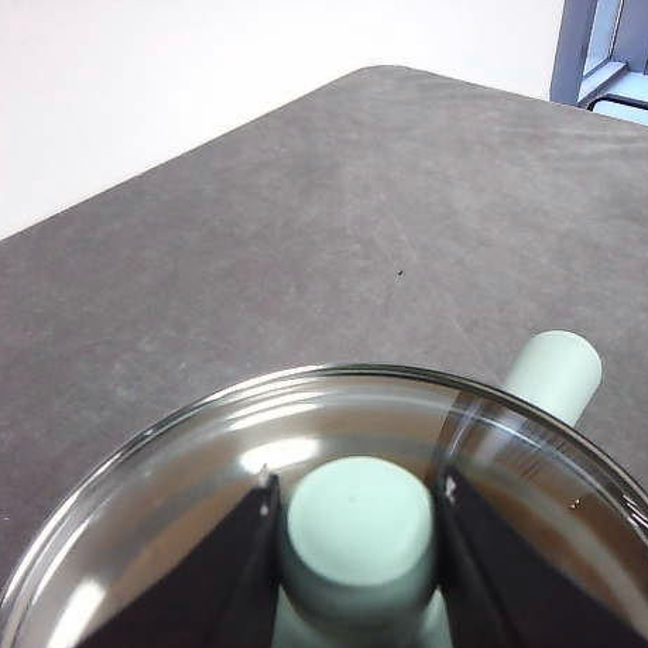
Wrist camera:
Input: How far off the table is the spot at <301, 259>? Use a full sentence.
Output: Relative to the table, the height of the spot at <301, 259> is 0.000 m.
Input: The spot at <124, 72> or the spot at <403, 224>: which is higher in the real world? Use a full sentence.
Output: Of the spot at <124, 72> and the spot at <403, 224>, the spot at <124, 72> is higher.
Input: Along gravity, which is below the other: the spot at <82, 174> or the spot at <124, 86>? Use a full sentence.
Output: Of the spot at <82, 174> and the spot at <124, 86>, the spot at <82, 174> is lower.
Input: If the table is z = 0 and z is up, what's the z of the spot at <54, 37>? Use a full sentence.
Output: The spot at <54, 37> is 0.132 m above the table.
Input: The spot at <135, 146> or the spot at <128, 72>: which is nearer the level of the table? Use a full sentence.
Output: Of the spot at <135, 146> and the spot at <128, 72>, the spot at <135, 146> is lower.
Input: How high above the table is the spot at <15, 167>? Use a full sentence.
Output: Measured up from the table, the spot at <15, 167> is at 0.051 m.
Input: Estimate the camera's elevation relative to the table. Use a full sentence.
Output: The lens's height over the table is 0.291 m.
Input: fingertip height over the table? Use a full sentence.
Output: The tool tip's height over the table is 0.186 m.
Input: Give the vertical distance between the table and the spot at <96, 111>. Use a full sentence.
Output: Relative to the table, the height of the spot at <96, 111> is 0.068 m.
